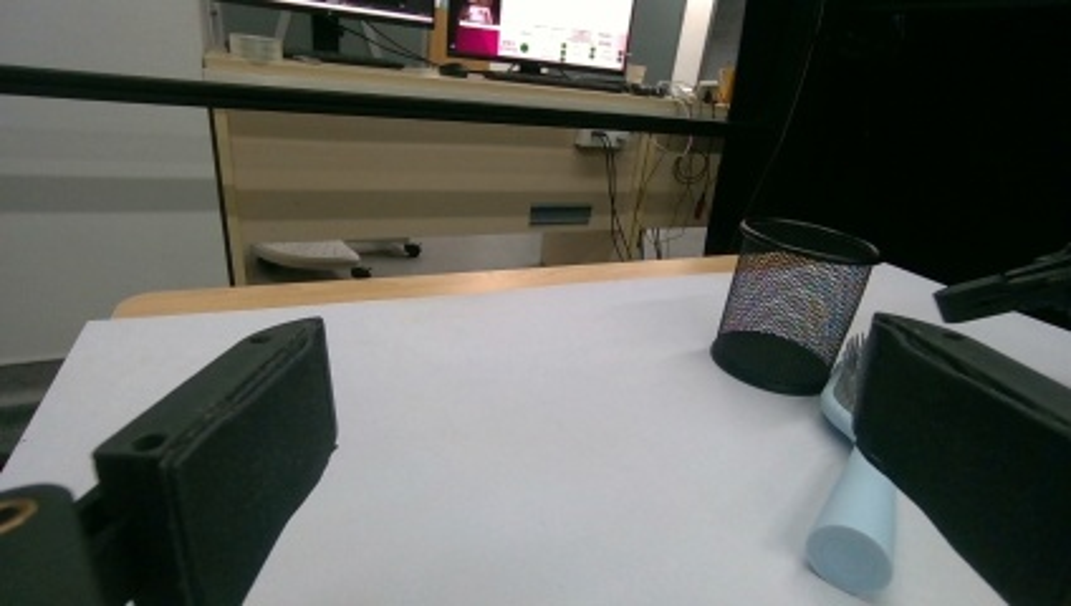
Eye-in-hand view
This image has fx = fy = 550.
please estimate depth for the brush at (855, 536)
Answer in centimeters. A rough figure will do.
22 cm
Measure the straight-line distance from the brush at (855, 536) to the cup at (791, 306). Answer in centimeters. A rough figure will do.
16 cm
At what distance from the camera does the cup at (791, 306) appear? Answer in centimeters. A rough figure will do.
35 cm
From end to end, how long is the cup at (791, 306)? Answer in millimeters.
120 mm
